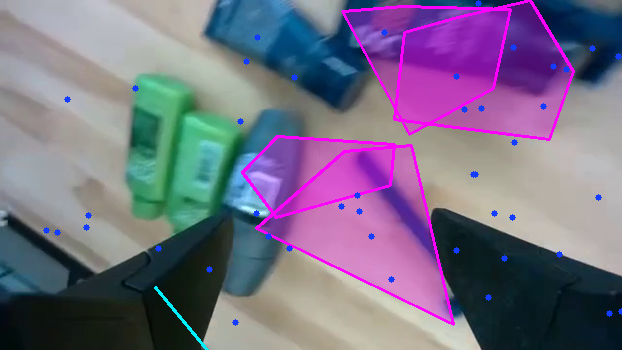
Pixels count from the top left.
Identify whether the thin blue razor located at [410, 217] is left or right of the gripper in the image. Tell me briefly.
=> It's right for the thin blue razor located at [410, 217].
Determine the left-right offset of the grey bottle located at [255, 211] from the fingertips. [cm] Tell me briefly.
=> From here, 4 centimeters left.
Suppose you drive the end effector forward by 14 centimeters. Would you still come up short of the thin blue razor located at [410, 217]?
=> no
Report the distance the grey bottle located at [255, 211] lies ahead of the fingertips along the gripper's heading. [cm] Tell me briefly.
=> I'd say 7 centimeters.
